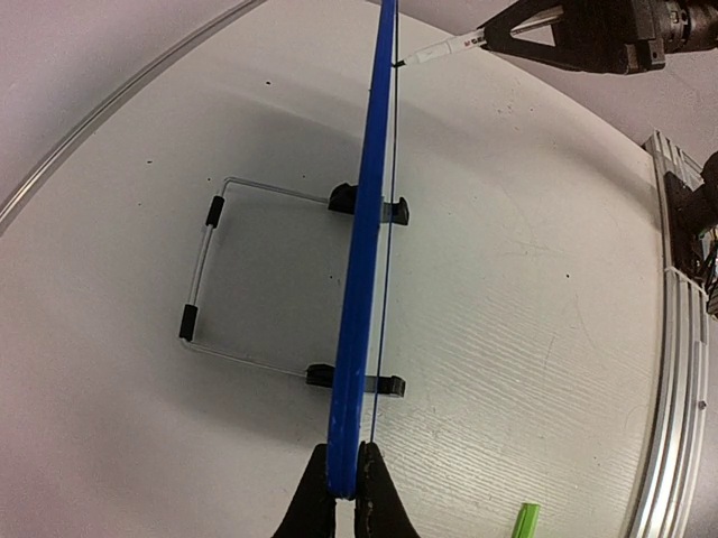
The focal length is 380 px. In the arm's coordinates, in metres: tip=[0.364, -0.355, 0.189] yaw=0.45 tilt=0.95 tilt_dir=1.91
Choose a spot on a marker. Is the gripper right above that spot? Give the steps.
Marker: pixel (472, 39)
Spot straight below the gripper: (312, 453)
Offset right in the image ~ 0.073 m
Offset up in the image ~ 0.211 m
Image right, in the arm's axes = (cos(yaw), sin(yaw)) = (cos(0.45), sin(0.45)) = (0.900, 0.435)
Image up, in the arm's axes = (-sin(yaw), cos(yaw)) = (-0.435, 0.900)
Move = offset right * image right + offset up * image up = 0.073 * (0.900, 0.435) + 0.211 * (-0.435, 0.900) = (-0.026, 0.222) m
Target = tip + move = (0.364, -0.355) + (-0.026, 0.222) = (0.338, -0.133) m
Length of the move = sqrt((-0.026)**2 + 0.222**2) = 0.224 m
Lined up (within 0.02 m)? 0.224 >= 0.02, so no
